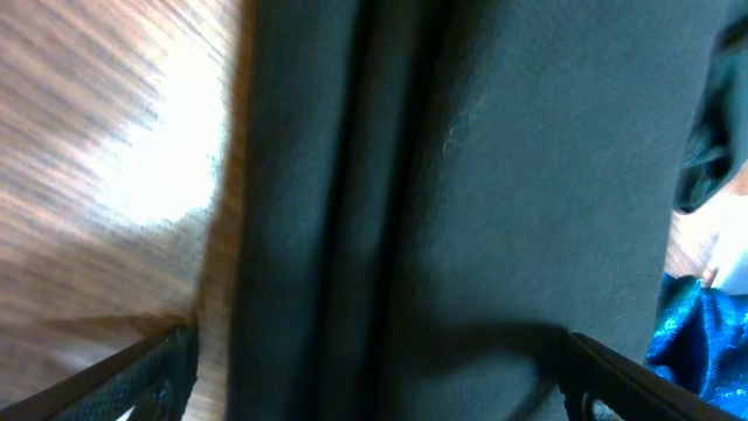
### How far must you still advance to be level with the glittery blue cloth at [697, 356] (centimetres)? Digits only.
5.2

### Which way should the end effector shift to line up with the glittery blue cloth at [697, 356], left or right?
right

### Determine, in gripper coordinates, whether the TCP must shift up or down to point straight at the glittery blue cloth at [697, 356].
down

